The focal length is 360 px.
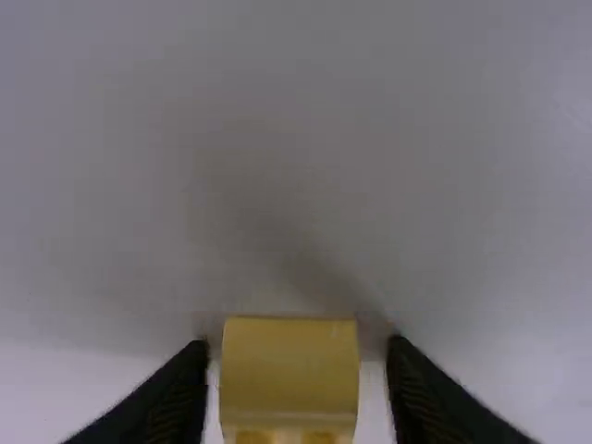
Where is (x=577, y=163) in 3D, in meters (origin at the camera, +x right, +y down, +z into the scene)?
(0.049, -0.011, 0.062)

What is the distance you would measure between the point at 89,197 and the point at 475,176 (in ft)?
0.23

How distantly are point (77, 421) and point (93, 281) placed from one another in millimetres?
76

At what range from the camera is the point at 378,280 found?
81 mm

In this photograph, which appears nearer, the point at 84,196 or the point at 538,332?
the point at 84,196

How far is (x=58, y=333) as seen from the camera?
0.09 meters

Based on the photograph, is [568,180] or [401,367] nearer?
[568,180]

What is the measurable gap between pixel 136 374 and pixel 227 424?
0.143 feet

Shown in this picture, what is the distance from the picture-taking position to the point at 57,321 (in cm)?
9.0

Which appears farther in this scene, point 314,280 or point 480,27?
point 314,280

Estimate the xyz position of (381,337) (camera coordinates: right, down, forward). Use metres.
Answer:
(0.022, 0.029, 0.093)

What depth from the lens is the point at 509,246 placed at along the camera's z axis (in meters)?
0.07

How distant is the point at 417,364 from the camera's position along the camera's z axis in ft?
0.27

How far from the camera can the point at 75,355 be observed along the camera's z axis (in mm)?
100

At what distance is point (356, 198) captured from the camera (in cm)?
6.7

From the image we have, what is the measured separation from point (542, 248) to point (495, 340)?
0.106 ft

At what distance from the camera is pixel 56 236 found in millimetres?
73

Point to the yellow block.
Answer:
(289, 375)
